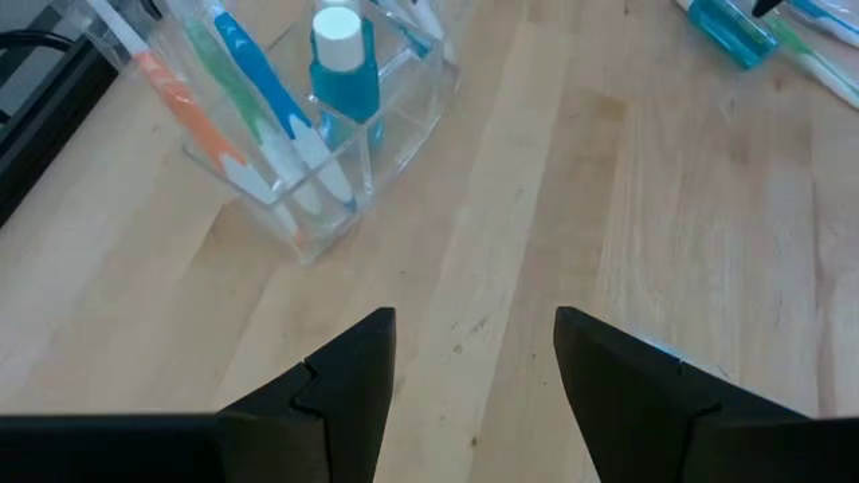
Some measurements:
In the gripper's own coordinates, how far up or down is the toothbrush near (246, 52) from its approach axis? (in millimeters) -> In the gripper's frame, the vertical correction needed to align with the toothbrush near (246, 52) is 70 mm up.
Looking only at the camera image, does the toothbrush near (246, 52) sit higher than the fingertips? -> Yes.
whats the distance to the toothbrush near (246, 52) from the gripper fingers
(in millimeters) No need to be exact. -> I estimate 159 mm.
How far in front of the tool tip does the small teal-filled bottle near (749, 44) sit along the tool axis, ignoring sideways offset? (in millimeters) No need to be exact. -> 266 mm ahead.
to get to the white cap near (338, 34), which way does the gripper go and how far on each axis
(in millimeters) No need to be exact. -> 55 mm to the left, 80 mm up and 129 mm forward in the hand's frame.
